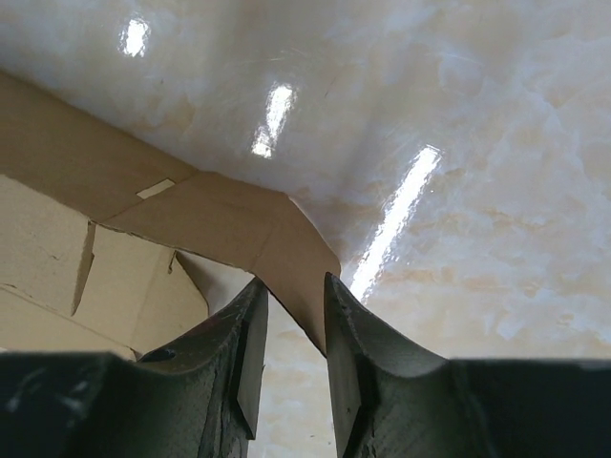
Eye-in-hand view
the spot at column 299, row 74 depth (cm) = 18.6
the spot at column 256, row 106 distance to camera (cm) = 19.4
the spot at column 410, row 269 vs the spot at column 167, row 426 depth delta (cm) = 16.9
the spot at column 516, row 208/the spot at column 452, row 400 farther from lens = spot at column 516, row 208
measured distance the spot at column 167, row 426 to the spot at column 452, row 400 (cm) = 3.3
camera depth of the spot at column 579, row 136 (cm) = 18.0
